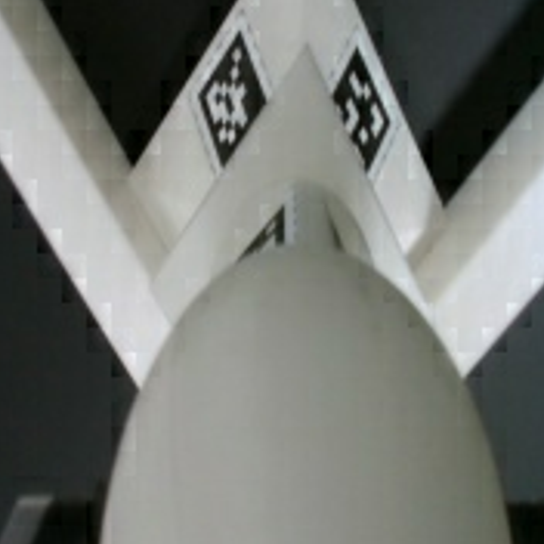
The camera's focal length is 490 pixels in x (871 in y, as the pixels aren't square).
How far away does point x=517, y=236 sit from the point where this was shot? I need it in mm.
~163 mm.

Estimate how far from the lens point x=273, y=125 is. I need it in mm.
~123 mm.

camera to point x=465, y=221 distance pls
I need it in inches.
~7.0 in.

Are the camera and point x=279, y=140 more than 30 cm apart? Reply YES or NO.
NO.

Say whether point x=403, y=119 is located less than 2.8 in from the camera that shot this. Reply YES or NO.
NO.

